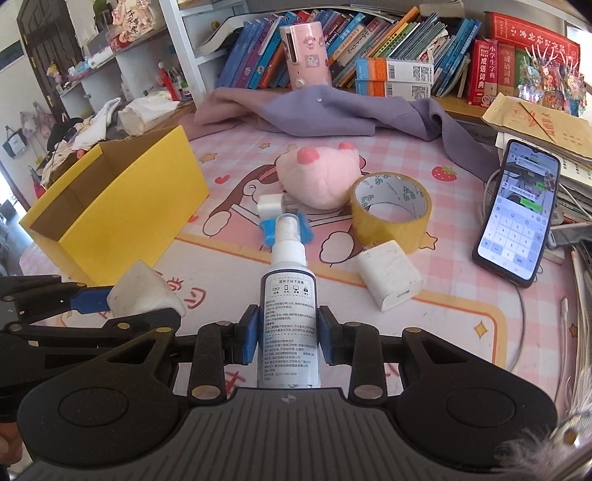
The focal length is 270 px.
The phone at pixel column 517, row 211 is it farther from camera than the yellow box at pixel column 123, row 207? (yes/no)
No.
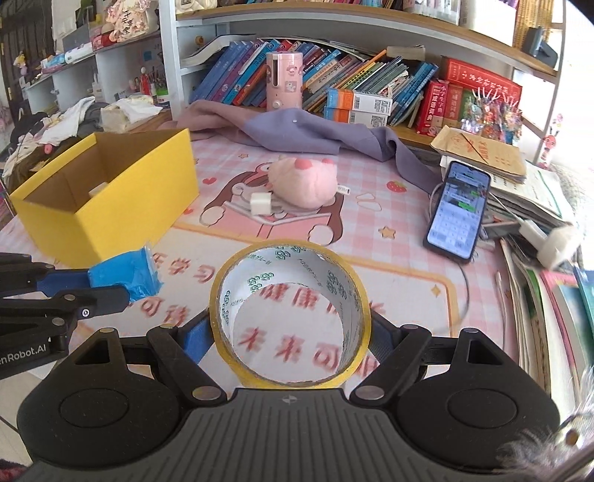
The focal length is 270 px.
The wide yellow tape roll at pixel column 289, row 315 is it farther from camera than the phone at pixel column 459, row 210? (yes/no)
No.
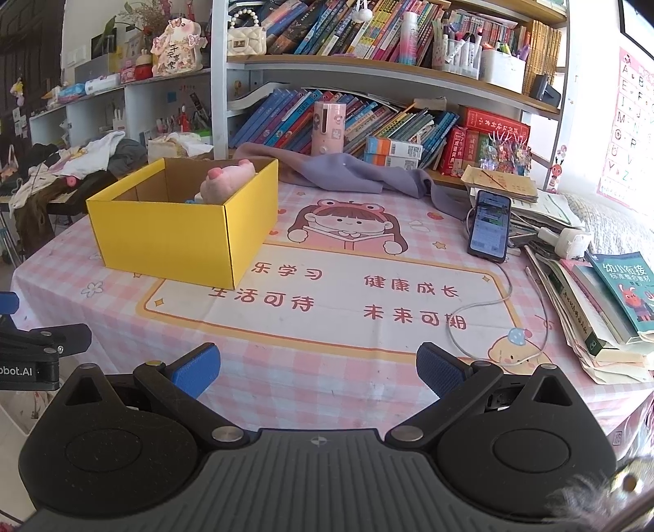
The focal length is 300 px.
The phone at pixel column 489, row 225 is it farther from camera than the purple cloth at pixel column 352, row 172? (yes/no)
No.
